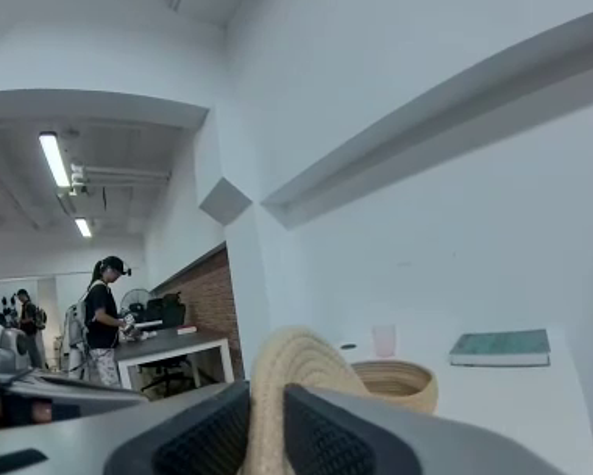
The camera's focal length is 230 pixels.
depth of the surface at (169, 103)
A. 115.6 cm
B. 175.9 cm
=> A.
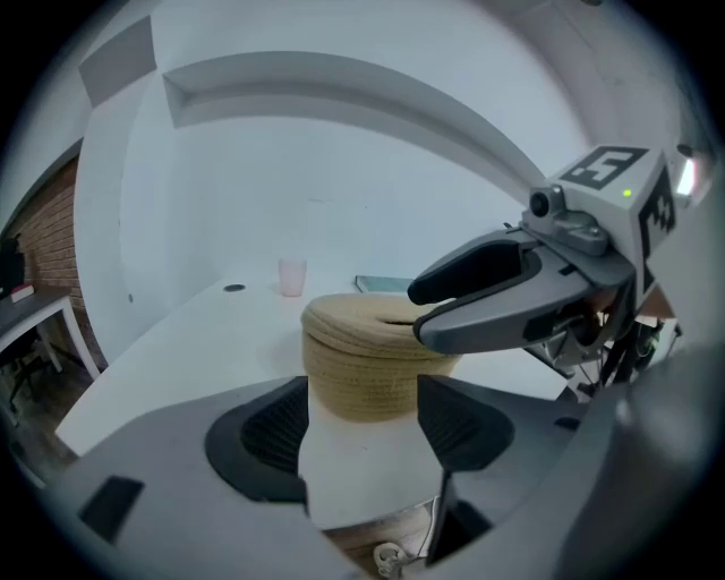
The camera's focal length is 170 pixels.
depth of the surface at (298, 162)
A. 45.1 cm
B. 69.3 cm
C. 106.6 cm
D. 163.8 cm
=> A.
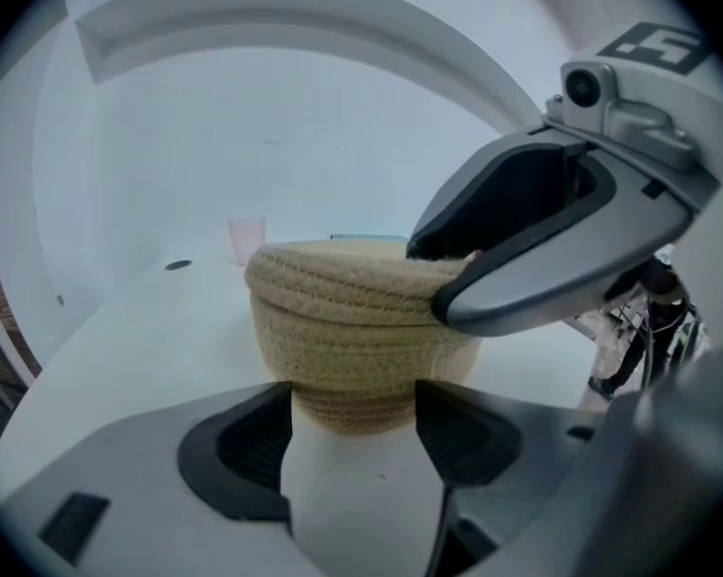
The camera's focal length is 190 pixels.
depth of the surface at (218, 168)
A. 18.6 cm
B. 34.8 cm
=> B.
